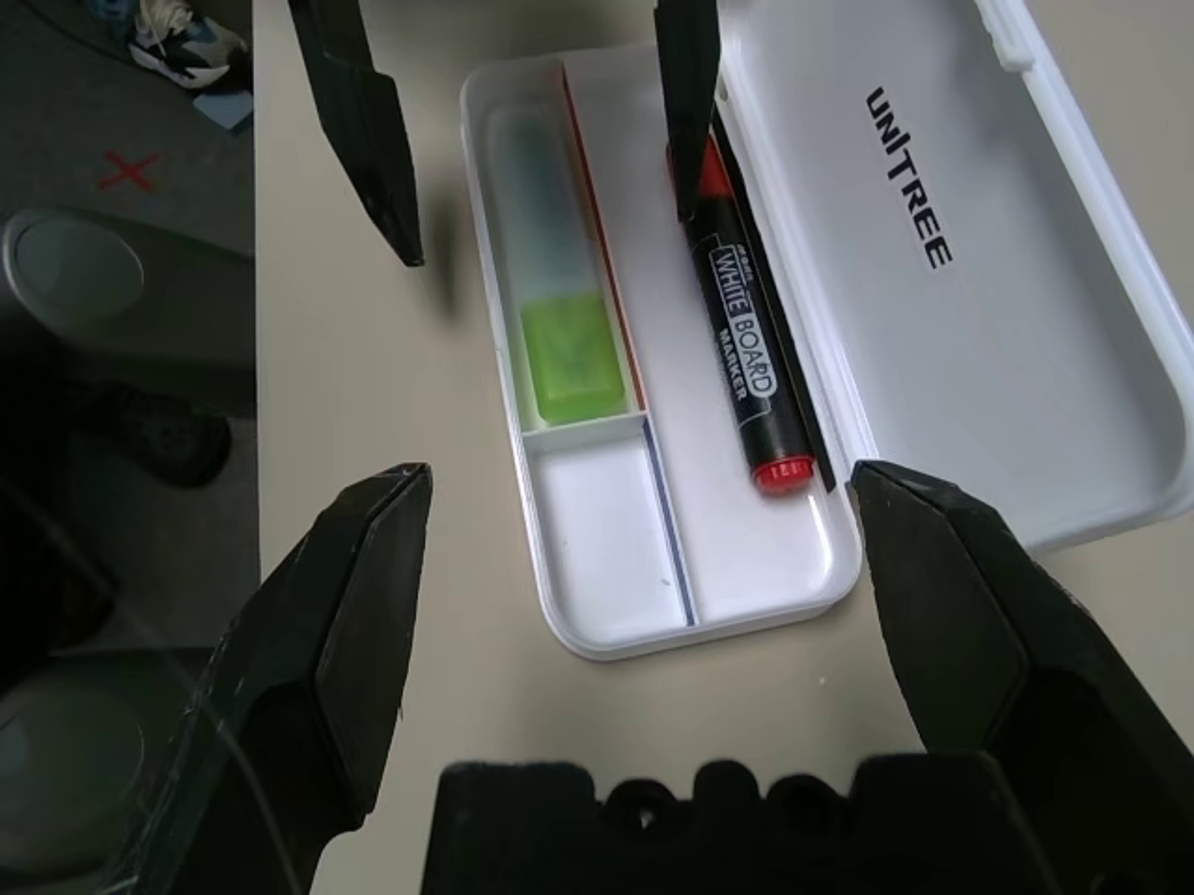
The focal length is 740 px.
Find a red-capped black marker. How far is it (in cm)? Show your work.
Position in the image: (777, 446)
Endpoints: (713, 325), (765, 309)
Apparent span = √((765 − 713)² + (325 − 309)²) = 54 px
True span ≈ 1.6 cm
Depth = focal length × true span ÷ apparent span = 740 × 1.6 ÷ 54 = 21.9 cm
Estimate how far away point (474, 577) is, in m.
0.202
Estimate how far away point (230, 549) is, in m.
0.945
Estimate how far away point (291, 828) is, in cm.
7.4
